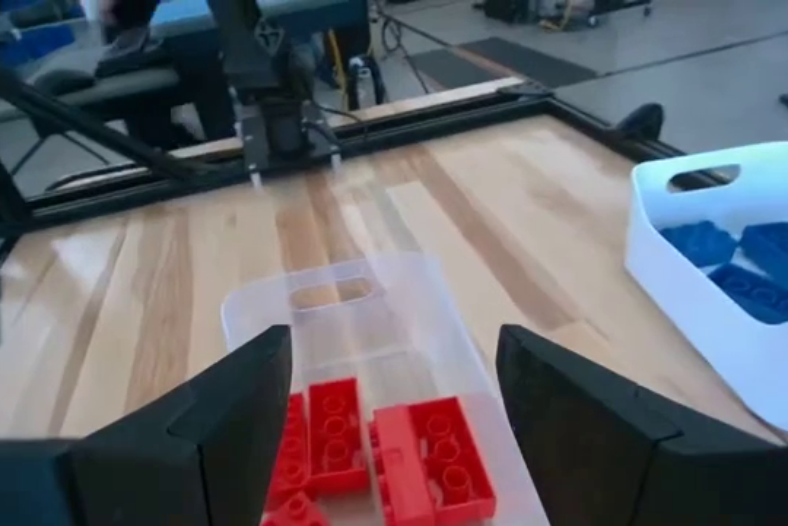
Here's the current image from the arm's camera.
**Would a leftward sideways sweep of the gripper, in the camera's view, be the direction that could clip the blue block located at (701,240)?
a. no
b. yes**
a. no

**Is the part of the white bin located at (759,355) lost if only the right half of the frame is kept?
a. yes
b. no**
b. no

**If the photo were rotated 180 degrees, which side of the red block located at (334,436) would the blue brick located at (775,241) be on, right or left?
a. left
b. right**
a. left

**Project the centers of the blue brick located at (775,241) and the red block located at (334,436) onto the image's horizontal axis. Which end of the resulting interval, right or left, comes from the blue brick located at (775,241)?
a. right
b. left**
a. right

